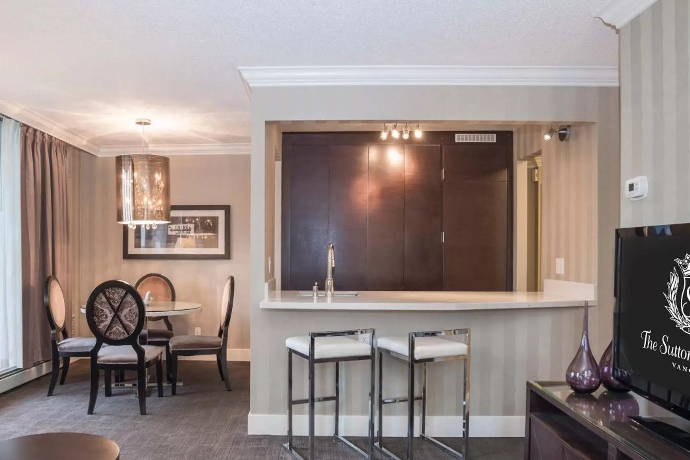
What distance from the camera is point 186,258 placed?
6.12 m

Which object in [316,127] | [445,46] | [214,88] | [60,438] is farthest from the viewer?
[316,127]

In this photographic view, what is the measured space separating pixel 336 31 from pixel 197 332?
4.08m

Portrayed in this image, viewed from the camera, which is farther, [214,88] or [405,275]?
[405,275]

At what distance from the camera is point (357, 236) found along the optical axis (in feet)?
17.9

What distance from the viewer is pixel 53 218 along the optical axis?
17.1 ft

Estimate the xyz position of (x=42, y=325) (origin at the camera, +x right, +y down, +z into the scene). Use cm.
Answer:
(-292, 92, 498)

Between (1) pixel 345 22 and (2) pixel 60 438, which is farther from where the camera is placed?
(1) pixel 345 22

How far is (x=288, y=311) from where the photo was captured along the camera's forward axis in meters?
3.70

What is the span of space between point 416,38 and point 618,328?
187 cm

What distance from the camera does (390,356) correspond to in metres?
3.46

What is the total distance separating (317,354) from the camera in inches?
121

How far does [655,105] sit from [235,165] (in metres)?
4.51

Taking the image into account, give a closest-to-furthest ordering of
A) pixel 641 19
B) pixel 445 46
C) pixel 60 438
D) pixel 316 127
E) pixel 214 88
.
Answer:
1. pixel 60 438
2. pixel 641 19
3. pixel 445 46
4. pixel 214 88
5. pixel 316 127

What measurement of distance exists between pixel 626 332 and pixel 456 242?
331 centimetres

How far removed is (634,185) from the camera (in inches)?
105

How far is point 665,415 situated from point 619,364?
318mm

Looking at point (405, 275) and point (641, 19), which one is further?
point (405, 275)

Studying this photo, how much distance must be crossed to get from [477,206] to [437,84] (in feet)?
6.63

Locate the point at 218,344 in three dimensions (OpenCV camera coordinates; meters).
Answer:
(-1.14, 1.04, 4.80)

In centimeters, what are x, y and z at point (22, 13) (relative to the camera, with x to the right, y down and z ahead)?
(-165, -111, 271)

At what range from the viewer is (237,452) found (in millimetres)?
3278

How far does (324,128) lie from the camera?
5.42m
